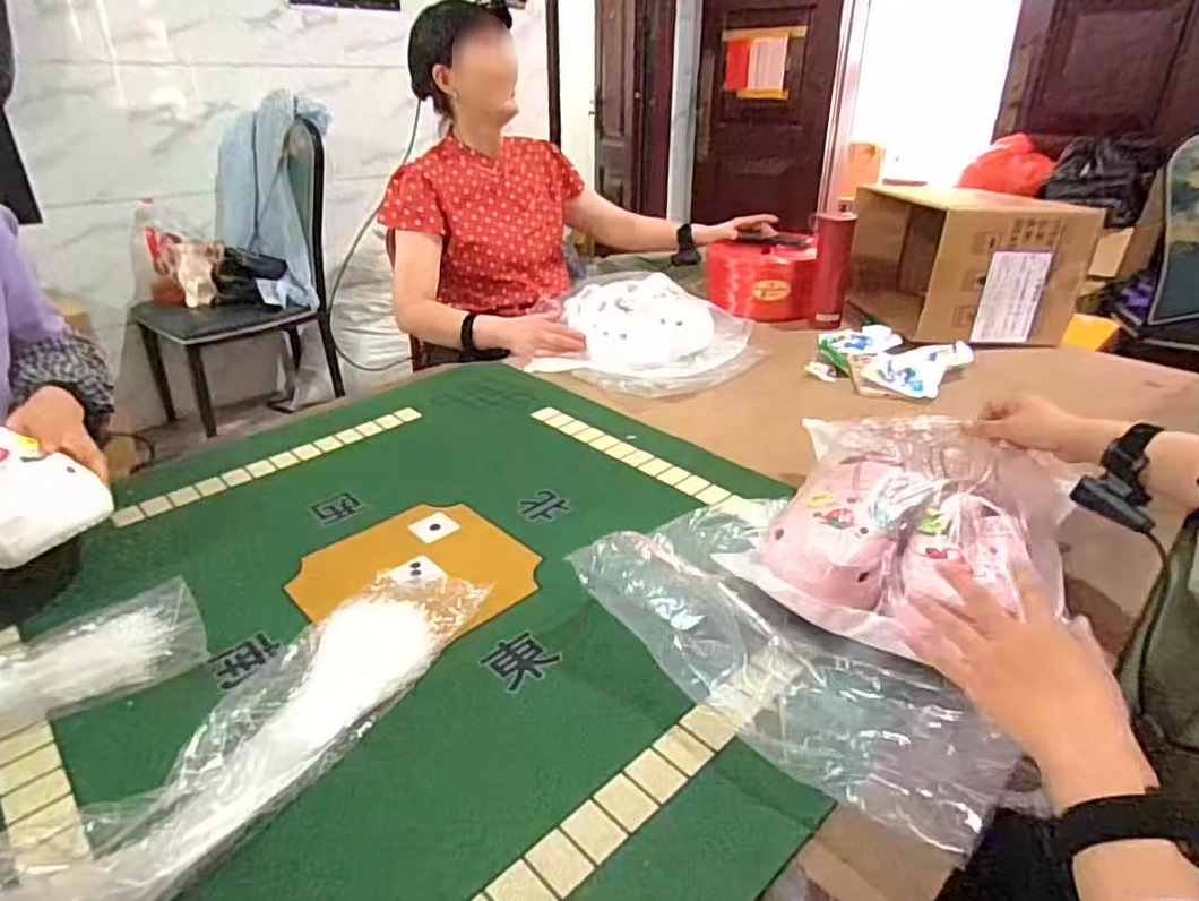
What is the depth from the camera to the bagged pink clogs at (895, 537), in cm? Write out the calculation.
Opposite edges: (714, 557), (1061, 554)
Actual span across the view ≈ 34.8 cm
Span in the image = √((1061 - 714)² + (557 - 554)²) = 347 px
Focal length ≈ 710 px
Depth = focal length × actual span / span in the image = 710 × 34.8 / 347 = 71.2 cm
